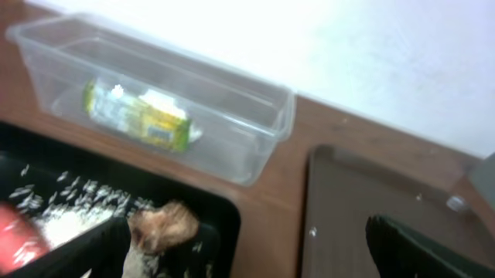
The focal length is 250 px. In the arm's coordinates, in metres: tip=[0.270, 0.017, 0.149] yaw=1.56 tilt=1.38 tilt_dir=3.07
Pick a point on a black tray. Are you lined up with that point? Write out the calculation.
Black tray: at (52, 157)
Where the gripper would land, going straight down: below the picture
Error right in the picture ≈ -0.164 m
Error up in the picture ≈ 0.134 m
Picture right, in the arm's axes = (cos(yaw), sin(yaw)) = (cos(1.56), sin(1.56)) = (0.011, 1.000)
Picture up, in the arm's axes = (-sin(yaw), cos(yaw)) = (-1.000, 0.011)
Move = error right × picture right + error up × picture up = -0.164 × (0.011, 1.000) + 0.134 × (-1.000, 0.011) = (-0.136, -0.163) m
New position = tip + move = (0.270, 0.017) + (-0.136, -0.163) = (0.134, -0.146) m
Distance to move = √((-0.136)² + (-0.163)²) = 0.212 m
Lined up (within 0.02 m)? 0.212 ≥ 0.02, so no
